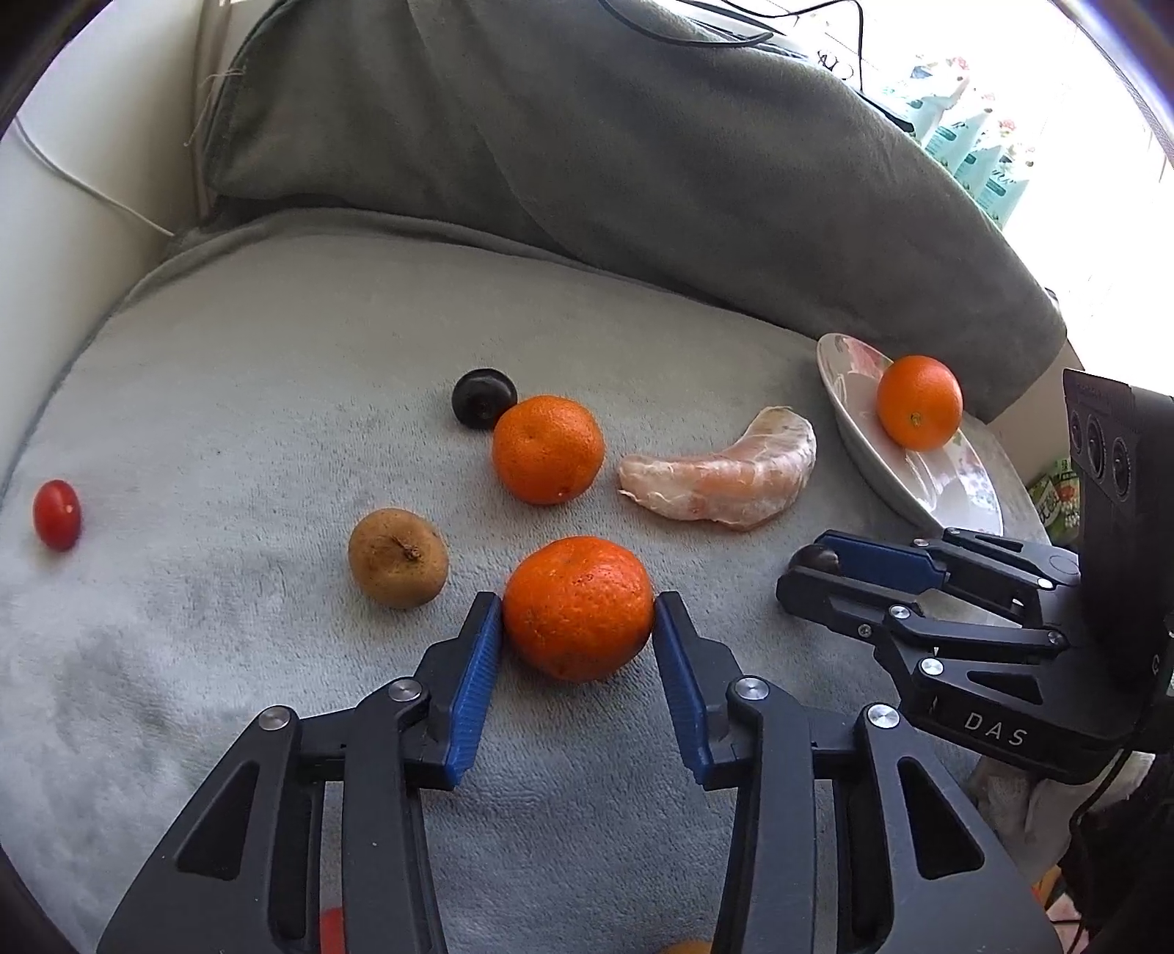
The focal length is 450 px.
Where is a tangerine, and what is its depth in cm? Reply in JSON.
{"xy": [578, 617], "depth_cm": 10.2}
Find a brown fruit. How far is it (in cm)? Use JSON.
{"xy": [398, 558], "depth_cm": 10.7}
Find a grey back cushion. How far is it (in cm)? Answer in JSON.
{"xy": [588, 147], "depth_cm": 20.1}
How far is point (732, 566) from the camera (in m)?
0.159
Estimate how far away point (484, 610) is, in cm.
10.8
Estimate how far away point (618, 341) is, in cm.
22.6
